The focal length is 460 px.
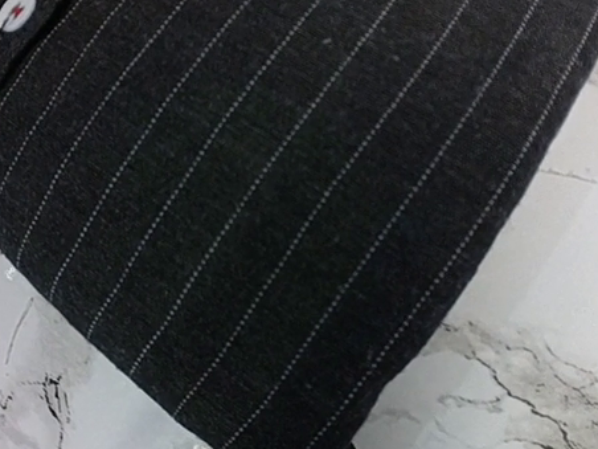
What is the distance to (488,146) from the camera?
0.072 metres

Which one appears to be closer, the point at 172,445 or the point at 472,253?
the point at 472,253

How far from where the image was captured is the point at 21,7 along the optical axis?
0.084m

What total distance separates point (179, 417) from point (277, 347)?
2.5cm

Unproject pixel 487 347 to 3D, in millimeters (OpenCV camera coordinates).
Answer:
(42, 27, 94)

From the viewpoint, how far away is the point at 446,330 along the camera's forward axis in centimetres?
9.5

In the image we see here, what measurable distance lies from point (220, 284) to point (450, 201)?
0.134 feet

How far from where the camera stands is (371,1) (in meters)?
0.078

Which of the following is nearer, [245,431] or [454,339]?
[245,431]

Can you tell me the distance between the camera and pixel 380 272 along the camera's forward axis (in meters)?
0.073

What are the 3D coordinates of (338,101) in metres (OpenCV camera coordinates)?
(0.007, -0.021, 0.077)

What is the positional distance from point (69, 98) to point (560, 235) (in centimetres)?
11.1

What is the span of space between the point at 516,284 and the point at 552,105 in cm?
4.2

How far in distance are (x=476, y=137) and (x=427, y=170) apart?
0.035 ft

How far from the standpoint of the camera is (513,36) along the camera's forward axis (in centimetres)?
7.3

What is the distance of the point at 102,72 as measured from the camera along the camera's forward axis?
82mm

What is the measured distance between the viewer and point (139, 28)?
3.25 inches

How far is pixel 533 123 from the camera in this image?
0.071 metres

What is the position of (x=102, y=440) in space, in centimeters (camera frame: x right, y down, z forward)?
(-5.0, 5.6, 10.1)

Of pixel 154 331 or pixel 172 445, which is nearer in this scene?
pixel 154 331
